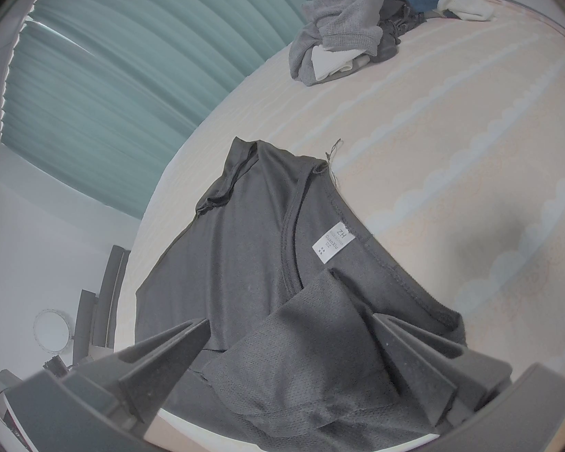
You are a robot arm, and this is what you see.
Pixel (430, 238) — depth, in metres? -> approximately 0.097 metres
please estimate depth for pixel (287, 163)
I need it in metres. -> approximately 0.192 metres
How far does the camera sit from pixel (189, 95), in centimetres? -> approximately 109.3 centimetres
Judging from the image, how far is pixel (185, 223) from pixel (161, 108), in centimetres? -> approximately 141.2 centimetres
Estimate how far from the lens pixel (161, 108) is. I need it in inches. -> approximately 43.7 inches
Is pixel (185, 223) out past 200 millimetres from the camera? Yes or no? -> yes
